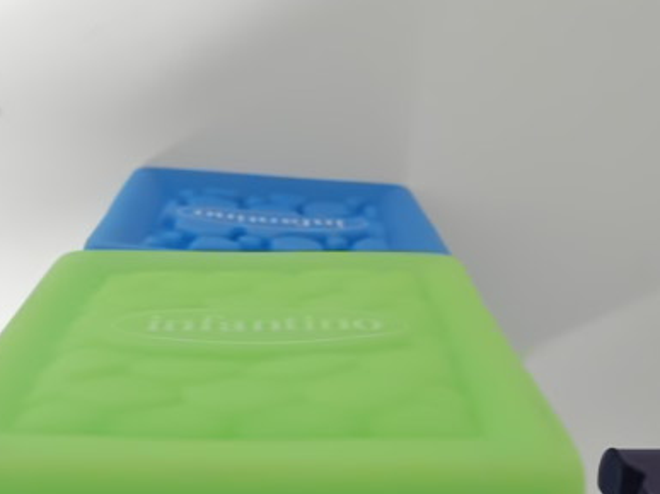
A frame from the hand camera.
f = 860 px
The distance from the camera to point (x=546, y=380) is 7.2 inches.
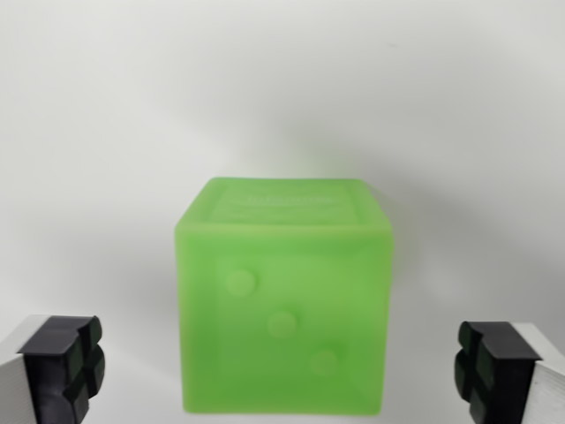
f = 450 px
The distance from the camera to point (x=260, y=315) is 4.3 inches.
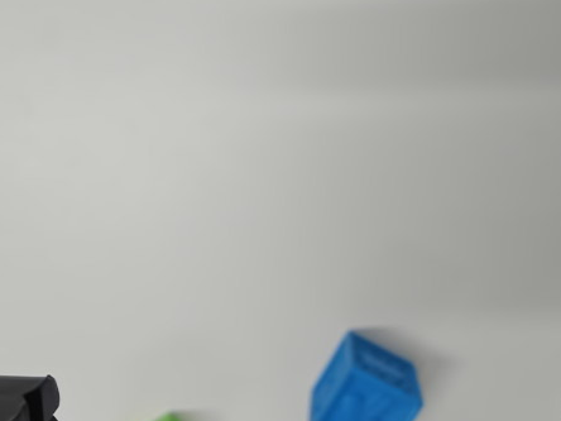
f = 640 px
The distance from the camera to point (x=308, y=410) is 17.8 inches.
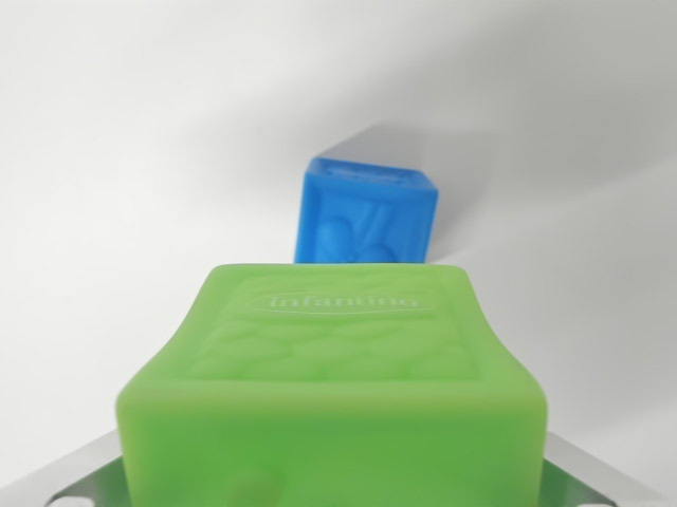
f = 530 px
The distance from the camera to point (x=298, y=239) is 8.6 inches.
